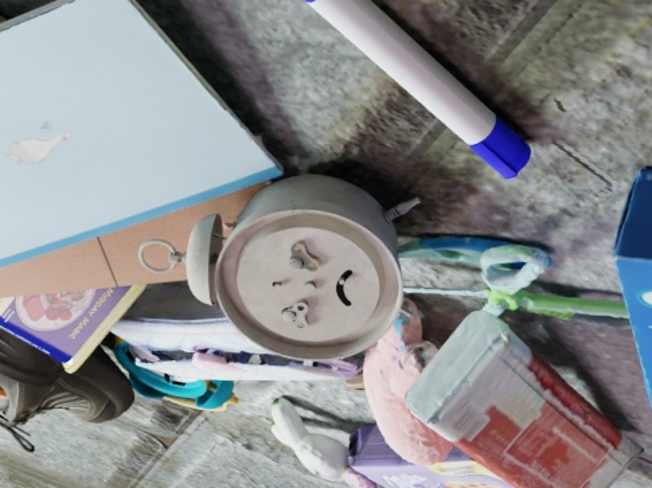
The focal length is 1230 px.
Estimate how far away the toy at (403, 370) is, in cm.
81.4
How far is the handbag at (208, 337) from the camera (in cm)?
87.7
